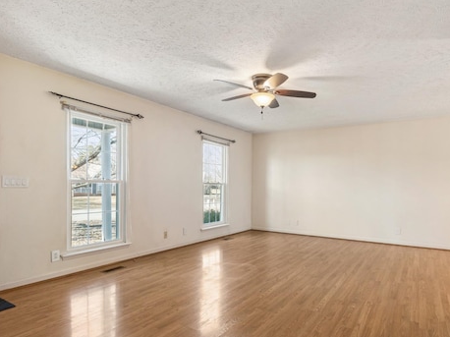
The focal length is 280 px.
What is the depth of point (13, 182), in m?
3.05
